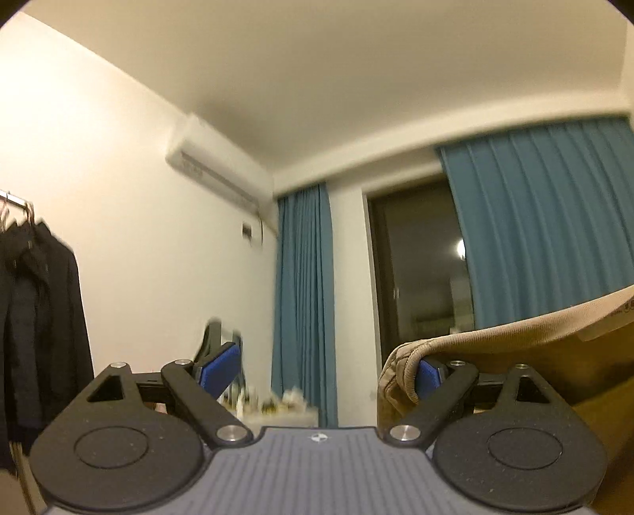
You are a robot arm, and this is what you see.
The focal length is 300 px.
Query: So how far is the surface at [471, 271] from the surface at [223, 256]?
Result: Around 1.58 metres.
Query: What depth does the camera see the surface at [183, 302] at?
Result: Around 1.56 metres.
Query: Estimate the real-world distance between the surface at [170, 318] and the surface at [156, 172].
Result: Around 0.87 metres.
